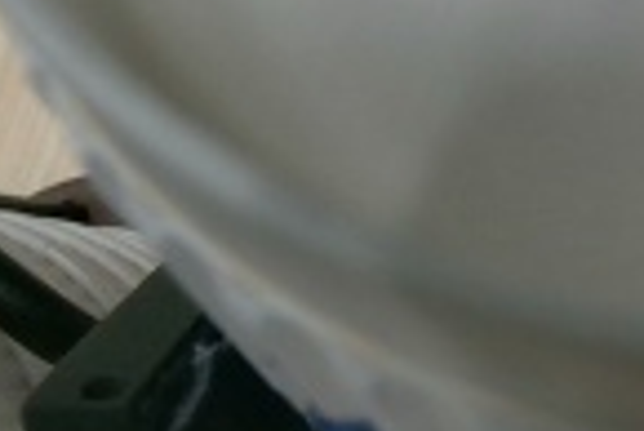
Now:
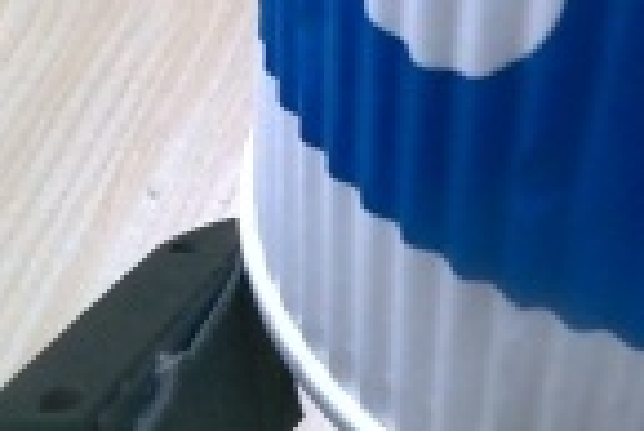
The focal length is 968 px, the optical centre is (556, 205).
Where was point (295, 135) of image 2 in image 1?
moved
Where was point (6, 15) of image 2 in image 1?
out of view
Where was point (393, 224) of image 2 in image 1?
moved
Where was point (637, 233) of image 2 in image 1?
moved
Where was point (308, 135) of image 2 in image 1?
moved
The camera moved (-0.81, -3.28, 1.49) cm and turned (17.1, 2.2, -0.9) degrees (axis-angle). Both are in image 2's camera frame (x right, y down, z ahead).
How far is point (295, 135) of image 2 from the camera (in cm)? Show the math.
In image 1: it moved, so can't triangulate
Estimated depth ≈ 6.9 cm
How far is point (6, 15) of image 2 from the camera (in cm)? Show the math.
In image 1: out of view, so can't triangulate
Estimated depth ≈ 26.1 cm
